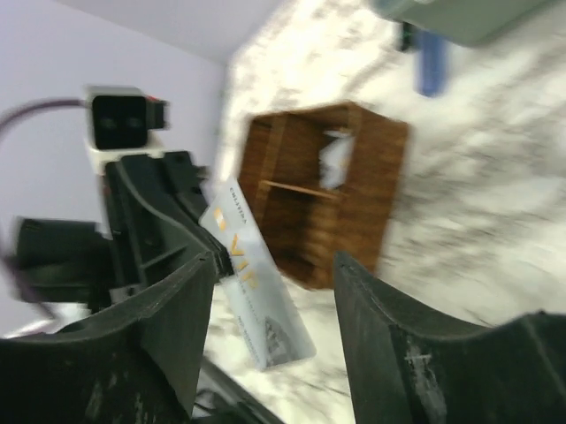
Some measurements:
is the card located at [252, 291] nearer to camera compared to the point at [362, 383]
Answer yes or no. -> No
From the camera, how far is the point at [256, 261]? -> Approx. 15.3 cm
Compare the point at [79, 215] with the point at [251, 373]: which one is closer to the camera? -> The point at [251, 373]
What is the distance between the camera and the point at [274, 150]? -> Approx. 45.3 cm
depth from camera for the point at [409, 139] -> Approx. 36.0 cm
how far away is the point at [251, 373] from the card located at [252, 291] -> Approx. 46.6 cm
